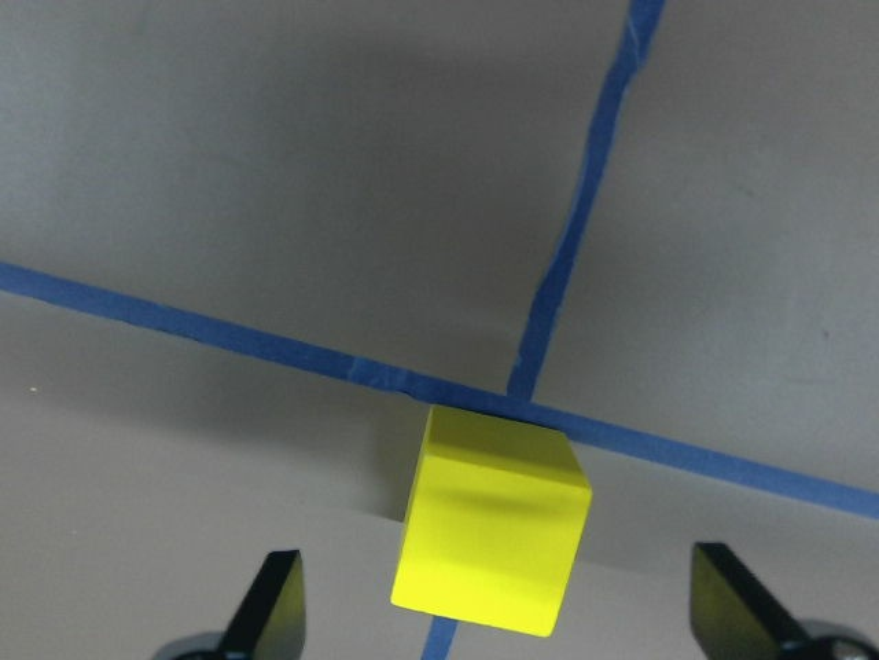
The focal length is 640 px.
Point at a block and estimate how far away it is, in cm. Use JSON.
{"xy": [501, 494], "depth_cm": 18.2}
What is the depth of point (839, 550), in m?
0.239
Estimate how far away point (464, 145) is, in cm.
21.4
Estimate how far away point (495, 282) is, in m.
0.222
